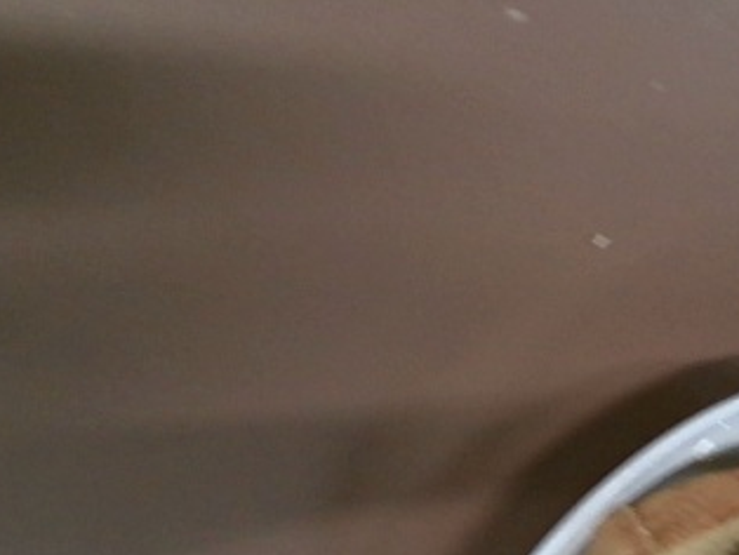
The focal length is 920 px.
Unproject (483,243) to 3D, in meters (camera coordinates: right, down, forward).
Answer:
(0.030, -0.009, 0.234)

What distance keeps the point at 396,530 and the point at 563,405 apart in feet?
0.201

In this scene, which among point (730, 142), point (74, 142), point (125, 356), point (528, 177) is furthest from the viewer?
point (730, 142)

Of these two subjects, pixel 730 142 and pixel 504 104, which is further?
pixel 730 142

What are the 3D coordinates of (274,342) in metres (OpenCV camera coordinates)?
(-0.022, 0.016, 0.220)

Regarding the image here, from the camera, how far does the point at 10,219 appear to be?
18.6 cm

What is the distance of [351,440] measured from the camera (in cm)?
24.1

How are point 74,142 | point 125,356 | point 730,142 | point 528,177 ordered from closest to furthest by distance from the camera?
1. point 74,142
2. point 125,356
3. point 528,177
4. point 730,142

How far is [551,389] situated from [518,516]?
0.044 metres

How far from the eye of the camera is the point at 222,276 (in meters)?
0.209

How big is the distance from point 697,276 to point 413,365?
3.83 inches

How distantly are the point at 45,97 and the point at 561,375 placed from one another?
0.156 m

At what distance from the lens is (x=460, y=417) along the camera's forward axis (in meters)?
0.253

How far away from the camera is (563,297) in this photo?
252 millimetres

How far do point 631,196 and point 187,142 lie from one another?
12.3 centimetres

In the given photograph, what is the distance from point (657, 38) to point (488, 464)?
0.420 feet

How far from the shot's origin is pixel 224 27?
0.189 meters

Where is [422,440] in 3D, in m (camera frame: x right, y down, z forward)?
(0.015, 0.045, 0.251)

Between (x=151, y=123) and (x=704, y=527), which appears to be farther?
(x=704, y=527)

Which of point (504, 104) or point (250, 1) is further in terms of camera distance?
point (504, 104)

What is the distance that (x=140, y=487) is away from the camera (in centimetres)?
22.0

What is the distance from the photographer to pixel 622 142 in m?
0.240

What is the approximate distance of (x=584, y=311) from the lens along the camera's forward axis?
10.14 inches
